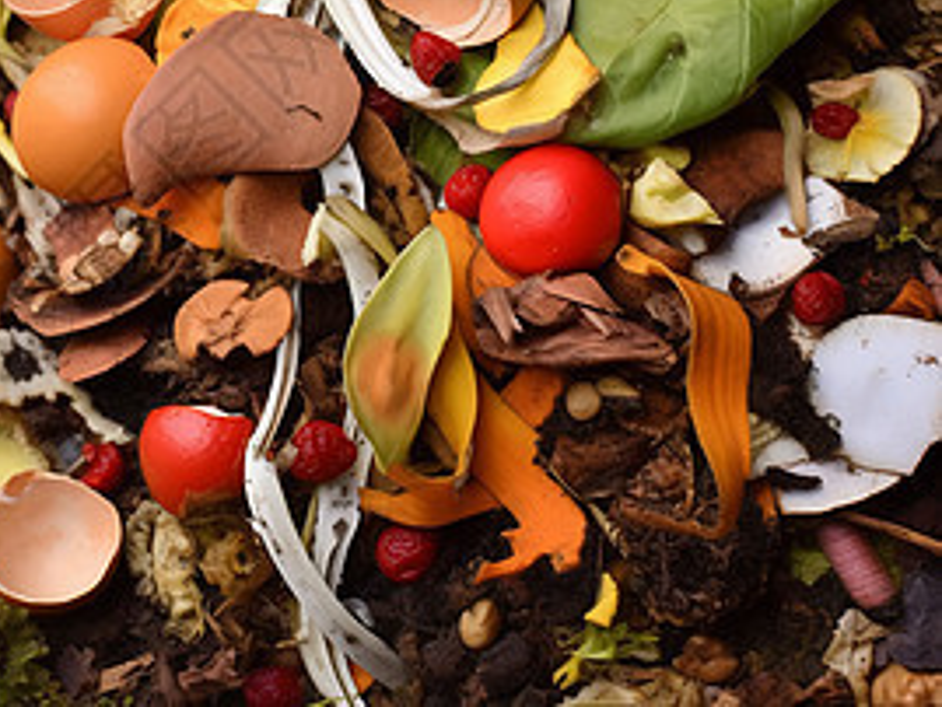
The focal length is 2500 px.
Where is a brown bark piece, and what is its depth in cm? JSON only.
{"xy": [232, 320], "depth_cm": 64.5}
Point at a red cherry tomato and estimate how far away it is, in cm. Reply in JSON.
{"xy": [551, 211], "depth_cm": 61.4}
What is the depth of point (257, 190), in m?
0.649
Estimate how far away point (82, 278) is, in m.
0.656
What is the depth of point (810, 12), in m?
0.617
